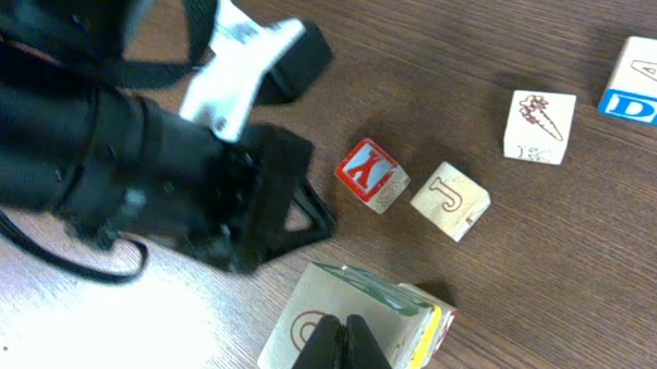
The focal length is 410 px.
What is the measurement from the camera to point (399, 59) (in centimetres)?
28.6

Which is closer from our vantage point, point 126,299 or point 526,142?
point 526,142

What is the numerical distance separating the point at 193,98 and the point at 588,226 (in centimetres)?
22.0

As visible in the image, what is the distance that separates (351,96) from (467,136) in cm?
8.8

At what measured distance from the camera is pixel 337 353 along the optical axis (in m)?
0.075

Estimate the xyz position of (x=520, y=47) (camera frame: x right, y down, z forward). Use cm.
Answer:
(12.2, -8.7, 25.5)

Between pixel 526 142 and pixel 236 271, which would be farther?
pixel 526 142

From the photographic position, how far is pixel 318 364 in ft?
0.227

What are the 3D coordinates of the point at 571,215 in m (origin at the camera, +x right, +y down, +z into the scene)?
(0.134, 0.017, 0.219)

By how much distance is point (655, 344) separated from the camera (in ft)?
0.626

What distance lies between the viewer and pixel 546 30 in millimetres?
251

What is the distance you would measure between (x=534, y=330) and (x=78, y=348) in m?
0.337

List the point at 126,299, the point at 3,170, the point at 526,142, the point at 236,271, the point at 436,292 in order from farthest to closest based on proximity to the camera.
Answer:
1. the point at 126,299
2. the point at 436,292
3. the point at 526,142
4. the point at 236,271
5. the point at 3,170

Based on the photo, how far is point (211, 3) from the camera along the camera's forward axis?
0.139 m

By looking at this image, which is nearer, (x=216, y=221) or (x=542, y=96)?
(x=216, y=221)

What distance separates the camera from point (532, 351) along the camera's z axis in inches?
8.27

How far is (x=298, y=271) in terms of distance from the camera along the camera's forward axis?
27.5 centimetres

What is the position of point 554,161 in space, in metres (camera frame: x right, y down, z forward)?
(0.126, -0.013, 0.223)

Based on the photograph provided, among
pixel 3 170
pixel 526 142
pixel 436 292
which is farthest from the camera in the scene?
pixel 436 292

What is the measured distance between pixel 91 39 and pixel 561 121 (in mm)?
208

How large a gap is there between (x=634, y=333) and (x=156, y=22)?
1.451ft

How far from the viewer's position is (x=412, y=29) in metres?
0.288

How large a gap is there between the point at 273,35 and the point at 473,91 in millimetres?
133
